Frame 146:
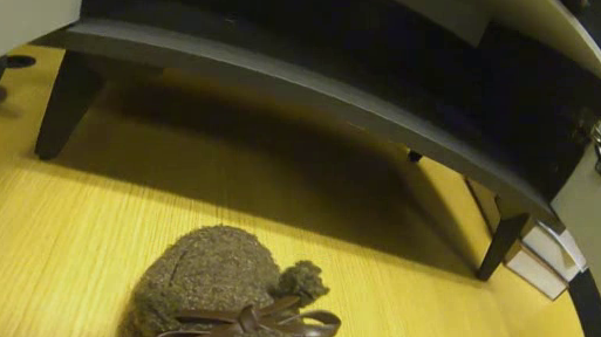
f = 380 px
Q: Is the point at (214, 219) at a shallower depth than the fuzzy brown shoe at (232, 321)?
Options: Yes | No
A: No
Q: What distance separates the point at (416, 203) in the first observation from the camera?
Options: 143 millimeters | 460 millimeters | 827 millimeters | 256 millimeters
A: 460 millimeters
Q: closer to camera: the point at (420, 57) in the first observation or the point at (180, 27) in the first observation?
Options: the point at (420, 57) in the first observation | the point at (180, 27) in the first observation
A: the point at (180, 27) in the first observation
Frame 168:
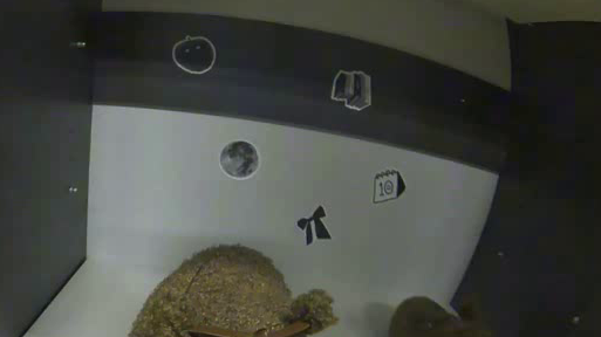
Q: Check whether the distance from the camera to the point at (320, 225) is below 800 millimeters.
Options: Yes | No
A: Yes
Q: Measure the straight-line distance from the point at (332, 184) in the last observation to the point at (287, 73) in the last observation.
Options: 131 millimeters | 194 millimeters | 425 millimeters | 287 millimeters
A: 131 millimeters
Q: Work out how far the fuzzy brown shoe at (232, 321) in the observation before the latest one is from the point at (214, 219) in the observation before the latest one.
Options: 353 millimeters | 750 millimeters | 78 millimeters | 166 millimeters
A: 166 millimeters
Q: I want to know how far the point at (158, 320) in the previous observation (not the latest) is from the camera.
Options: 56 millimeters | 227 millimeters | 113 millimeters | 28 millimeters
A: 113 millimeters
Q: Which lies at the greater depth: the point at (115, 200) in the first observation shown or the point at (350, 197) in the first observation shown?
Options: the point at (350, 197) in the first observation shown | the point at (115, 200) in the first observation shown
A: the point at (350, 197) in the first observation shown
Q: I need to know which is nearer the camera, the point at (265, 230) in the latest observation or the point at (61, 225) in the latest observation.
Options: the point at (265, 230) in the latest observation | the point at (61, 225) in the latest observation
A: the point at (61, 225) in the latest observation
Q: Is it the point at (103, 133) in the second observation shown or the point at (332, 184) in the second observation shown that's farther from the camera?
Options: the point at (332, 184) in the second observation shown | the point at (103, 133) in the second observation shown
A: the point at (332, 184) in the second observation shown
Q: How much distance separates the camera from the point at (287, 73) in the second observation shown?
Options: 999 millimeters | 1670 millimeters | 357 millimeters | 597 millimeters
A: 357 millimeters
